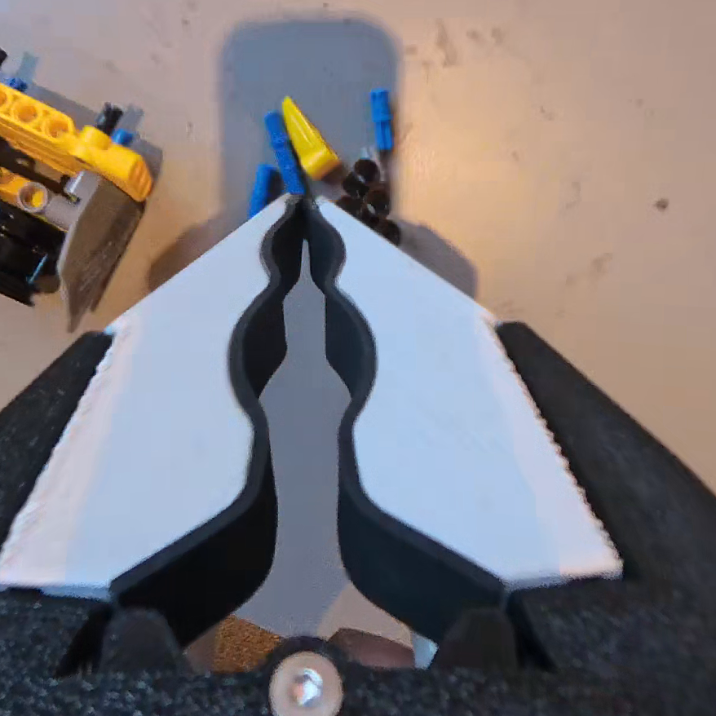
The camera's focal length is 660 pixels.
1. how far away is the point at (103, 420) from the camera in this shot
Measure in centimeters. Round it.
8 centimeters.
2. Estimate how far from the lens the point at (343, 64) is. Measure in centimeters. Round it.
Roughly 17 centimeters.
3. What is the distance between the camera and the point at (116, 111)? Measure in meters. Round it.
That's 0.16 meters.
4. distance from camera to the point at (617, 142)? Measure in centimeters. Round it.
About 17 centimeters.
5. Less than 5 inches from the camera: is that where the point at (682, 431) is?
No
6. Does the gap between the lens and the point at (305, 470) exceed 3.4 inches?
Yes
